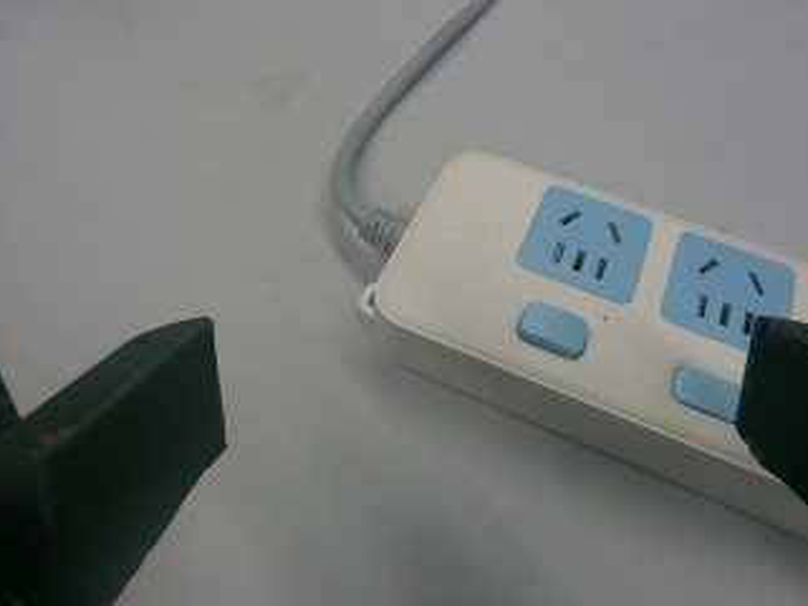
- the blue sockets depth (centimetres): 16.4
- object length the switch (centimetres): 1.9
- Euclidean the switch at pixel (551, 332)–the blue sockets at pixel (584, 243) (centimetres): 3.4
